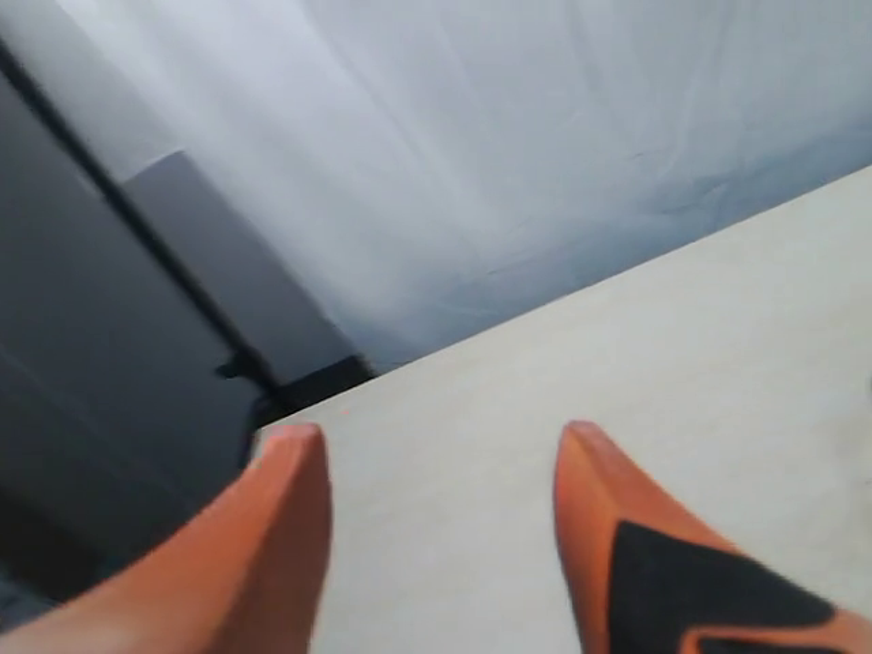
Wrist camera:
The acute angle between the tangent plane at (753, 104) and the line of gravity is 2°.
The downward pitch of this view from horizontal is 35°.
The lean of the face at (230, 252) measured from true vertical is 1°.
